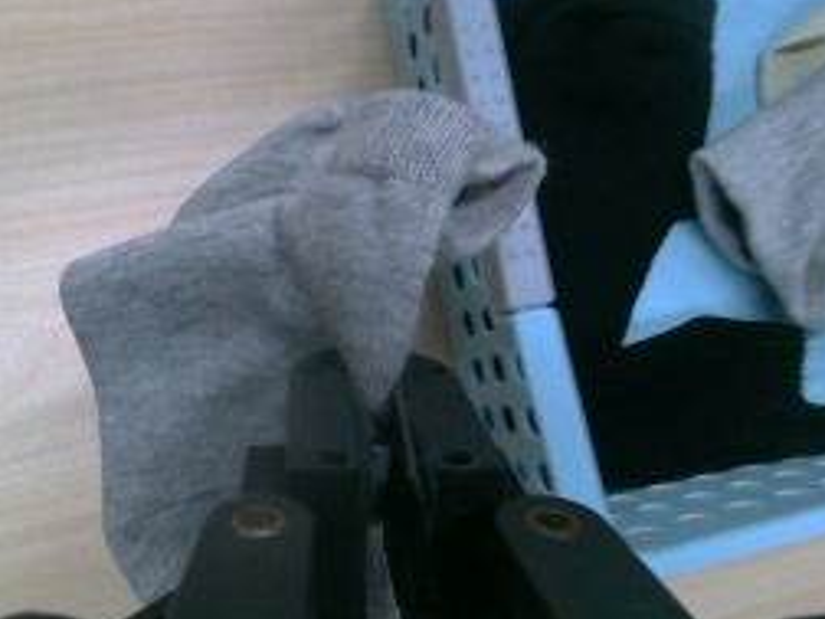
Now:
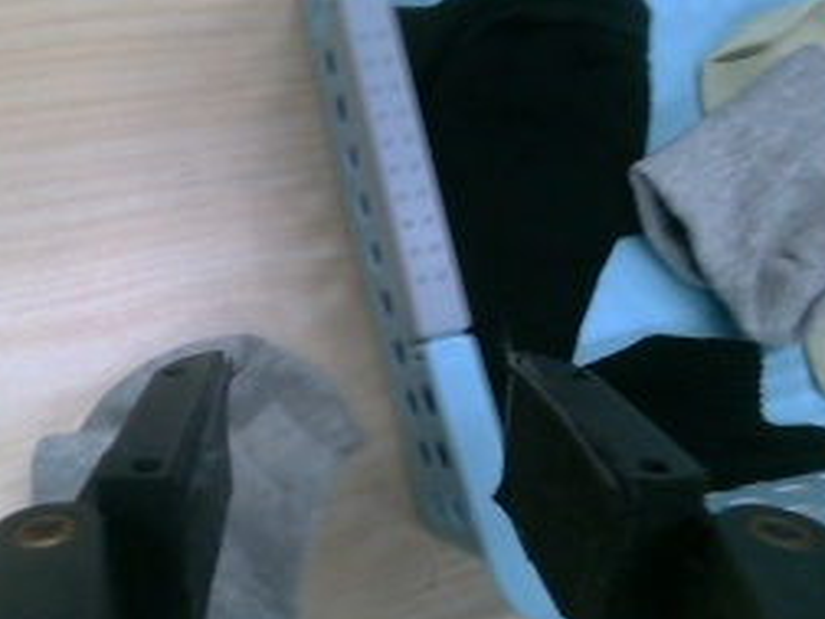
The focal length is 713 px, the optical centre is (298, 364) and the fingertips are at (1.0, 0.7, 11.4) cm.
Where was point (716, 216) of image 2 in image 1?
[770, 204]
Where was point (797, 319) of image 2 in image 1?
out of view
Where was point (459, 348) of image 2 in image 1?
[544, 321]
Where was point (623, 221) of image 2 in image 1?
[680, 206]
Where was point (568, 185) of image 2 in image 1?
[630, 170]
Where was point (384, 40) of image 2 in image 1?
[486, 32]
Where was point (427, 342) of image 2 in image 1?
[514, 313]
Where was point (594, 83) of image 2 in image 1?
[659, 72]
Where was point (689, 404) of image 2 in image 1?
[733, 382]
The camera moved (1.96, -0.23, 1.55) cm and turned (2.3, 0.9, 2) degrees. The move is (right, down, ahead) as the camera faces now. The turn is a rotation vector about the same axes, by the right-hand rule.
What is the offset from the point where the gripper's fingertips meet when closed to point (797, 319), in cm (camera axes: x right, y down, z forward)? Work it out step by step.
Same point in image 1: out of view, so can't triangulate
Estimated depth ≈ 23.6 cm
Right of the camera ≈ 16.7 cm
Down from the camera ≈ -1.5 cm
Offset = (right, down, depth) - fingertips = (16.7, -1.5, 23.6) - (1.0, 0.7, 11.4) = (15.7, -2.2, 12.2) cm
Would closing now pinch that exact spot? no
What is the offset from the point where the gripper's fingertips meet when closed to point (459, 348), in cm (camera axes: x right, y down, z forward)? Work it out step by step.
Same point in image 1: (544, 321)
Lens distortion: small
With the camera's turn undone = (544, 321) rotated by (-2.3, -0.9, -2) degrees = (530, 342)
Disparity in x = 530 - 459 = 71 px
Pixels from centre = 530 - 298 = 232 px
Depth = (focal length · move right - pixels from centre · move ahead) / disparity = (713 · 1.96 - 232 · 1.55) / 71 = (1397.48 - 359.6) / 71 = 1037.88 / 71 = 14.6 cm
Right of the camera = (x - centre x) · depth / focal length = (459 - 298) · 14.6 / 713 = 3.3 cm
Down from the camera = (y - centre y) · depth / focal length = (348 - 364) · 14.6 / 713 = -0.3 cm
Offset = (right, down, depth) - fingertips = (3.3, -0.3, 14.6) - (1.0, 0.7, 11.4) = (2.3, -1.0, 3.2) cm
Would closing now pinch that exact spot? no
